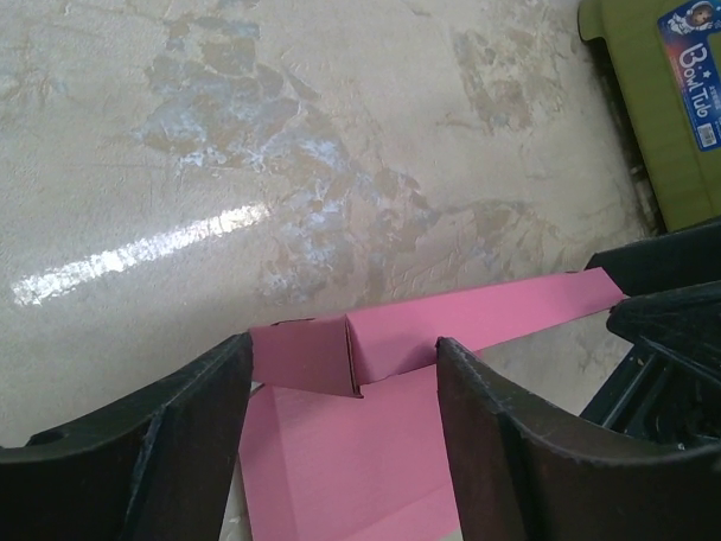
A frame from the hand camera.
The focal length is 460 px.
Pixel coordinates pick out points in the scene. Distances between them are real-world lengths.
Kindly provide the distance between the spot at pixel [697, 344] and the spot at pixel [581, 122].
31 cm

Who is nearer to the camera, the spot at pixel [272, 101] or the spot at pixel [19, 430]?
The spot at pixel [19, 430]

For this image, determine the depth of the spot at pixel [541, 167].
37 cm

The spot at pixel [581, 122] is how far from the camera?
42 cm

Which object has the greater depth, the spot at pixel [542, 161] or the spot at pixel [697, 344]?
The spot at pixel [542, 161]

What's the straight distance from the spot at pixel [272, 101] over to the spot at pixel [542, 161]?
23 cm

